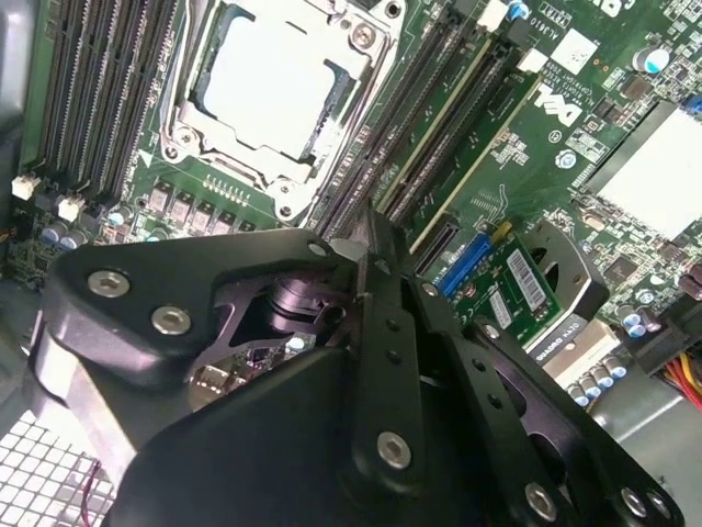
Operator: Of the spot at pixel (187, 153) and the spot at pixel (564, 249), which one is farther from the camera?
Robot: the spot at pixel (187, 153)
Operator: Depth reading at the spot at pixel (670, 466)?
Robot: 203 millimetres
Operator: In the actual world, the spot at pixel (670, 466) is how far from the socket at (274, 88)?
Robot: 247 millimetres
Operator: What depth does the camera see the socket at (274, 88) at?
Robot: 168 millimetres
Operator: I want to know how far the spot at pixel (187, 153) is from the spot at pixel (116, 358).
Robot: 141 millimetres
